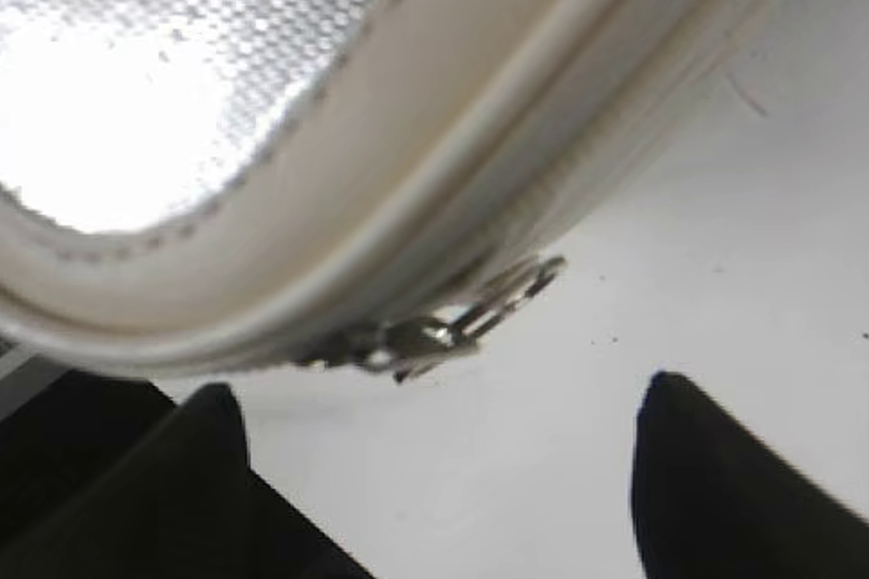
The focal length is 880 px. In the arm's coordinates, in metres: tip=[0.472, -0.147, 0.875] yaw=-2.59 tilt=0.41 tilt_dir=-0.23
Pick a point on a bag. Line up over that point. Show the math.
Bag: at (208, 119)
Spot straight below the gripper: (554, 319)
Error right in the image ≈ -0.009 m
Error up in the image ≈ 0.044 m
Image right, in the arm's axes = (cos(yaw), sin(yaw)) = (cos(-2.59), sin(-2.59)) = (-0.852, -0.524)
Image up, in the arm's axes = (-sin(yaw), cos(yaw)) = (0.524, -0.852)
Move = error right × image right + error up × image up = -0.009 × (-0.852, -0.524) + 0.044 × (0.524, -0.852) = (0.031, -0.033) m
Goal = tip + move = (0.472, -0.147) + (0.031, -0.033) = (0.503, -0.180) m
Length of the move = √(0.031² + (-0.033)²) = 0.045 m
Lined up before moving (within 0.02 m)? 0.045 ≥ 0.02, so no
